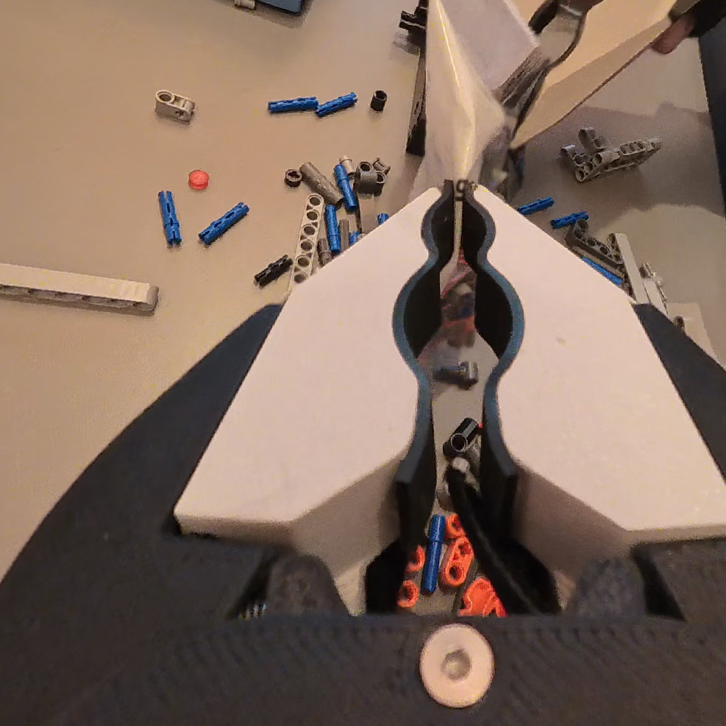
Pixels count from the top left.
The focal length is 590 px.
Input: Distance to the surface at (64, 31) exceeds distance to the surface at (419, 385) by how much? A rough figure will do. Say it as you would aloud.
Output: Nineteen centimetres.
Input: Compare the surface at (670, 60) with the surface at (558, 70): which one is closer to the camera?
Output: The surface at (558, 70).
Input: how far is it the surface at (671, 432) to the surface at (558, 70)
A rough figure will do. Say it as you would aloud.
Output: Fourteen centimetres.
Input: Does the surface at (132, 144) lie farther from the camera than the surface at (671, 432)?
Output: Yes.
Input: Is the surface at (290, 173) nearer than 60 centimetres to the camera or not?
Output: Yes.
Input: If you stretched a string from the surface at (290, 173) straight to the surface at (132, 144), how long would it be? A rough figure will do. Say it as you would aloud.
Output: Seven centimetres.
